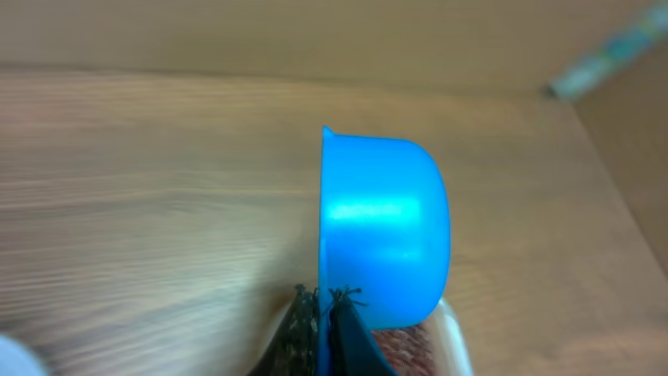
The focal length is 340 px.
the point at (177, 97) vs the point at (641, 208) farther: the point at (641, 208)
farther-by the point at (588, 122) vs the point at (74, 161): 250mm
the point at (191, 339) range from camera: 290mm
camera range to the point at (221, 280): 317mm
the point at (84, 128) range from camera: 340mm
